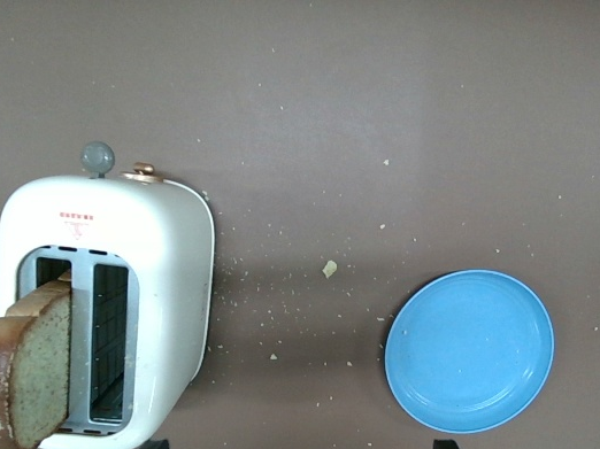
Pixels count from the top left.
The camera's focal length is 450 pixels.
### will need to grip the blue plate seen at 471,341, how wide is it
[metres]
0.200 metres.

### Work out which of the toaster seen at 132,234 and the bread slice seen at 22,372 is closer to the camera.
The bread slice.

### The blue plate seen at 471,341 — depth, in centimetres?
53.0 centimetres.

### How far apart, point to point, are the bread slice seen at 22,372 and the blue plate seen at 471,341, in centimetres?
44.1 centimetres.

